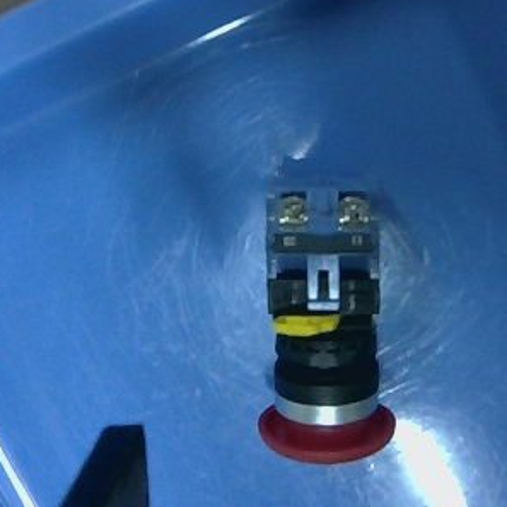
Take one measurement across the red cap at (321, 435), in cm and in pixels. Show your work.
True size ≈ 3.5 cm
Edge pixels: (262, 435), (391, 435)
Size in the image = 391 − 262 = 129 px
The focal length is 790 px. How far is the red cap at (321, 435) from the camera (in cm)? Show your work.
Distance = focal length × true size ÷ size in the image = 790 × 3.5 ÷ 129 = 21.4 cm
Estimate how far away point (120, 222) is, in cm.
24.1
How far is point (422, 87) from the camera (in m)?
0.233
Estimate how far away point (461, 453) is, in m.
0.246
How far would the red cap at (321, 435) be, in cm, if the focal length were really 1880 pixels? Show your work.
Distance = focal length × true size ÷ size in the image = 1880 × 3.5 ÷ 129 = 51.0 cm
